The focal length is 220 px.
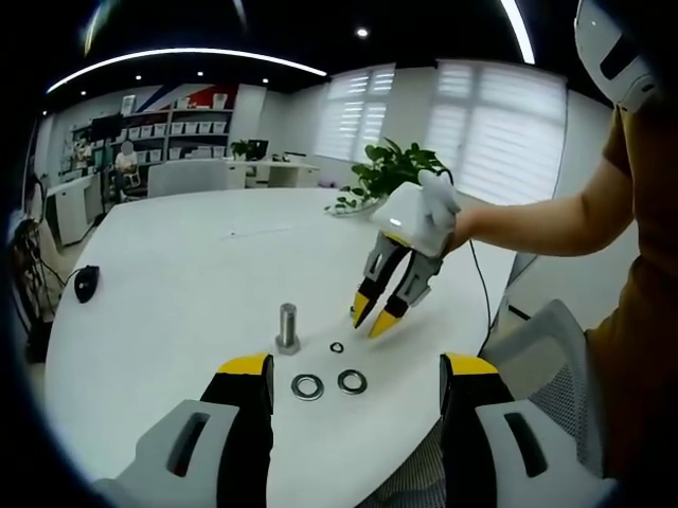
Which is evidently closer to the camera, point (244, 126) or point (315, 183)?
point (315, 183)

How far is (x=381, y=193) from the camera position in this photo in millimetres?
890

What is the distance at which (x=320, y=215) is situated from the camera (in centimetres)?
83.7

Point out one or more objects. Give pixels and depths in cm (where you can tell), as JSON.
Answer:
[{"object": "large washers", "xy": [308, 386], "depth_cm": 21.9}, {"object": "grey office chair", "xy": [560, 329]}]

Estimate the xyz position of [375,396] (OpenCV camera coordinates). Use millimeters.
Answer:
(30, 157, 224)

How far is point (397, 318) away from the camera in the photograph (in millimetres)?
255

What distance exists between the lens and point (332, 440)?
0.542 ft

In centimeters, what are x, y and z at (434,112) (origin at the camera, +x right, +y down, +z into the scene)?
(100.5, -175.0, 209.3)

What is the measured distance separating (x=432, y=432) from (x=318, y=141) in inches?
167.76

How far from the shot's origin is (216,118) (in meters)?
3.161

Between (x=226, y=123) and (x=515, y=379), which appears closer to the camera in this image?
(x=515, y=379)

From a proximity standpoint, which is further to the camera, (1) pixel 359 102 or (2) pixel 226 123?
(2) pixel 226 123

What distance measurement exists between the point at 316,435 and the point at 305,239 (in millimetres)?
492

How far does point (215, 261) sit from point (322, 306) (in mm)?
243

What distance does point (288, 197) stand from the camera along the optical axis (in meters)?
1.012

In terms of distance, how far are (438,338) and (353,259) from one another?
278 millimetres

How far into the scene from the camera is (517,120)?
1.441 m

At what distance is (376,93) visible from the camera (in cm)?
262.2
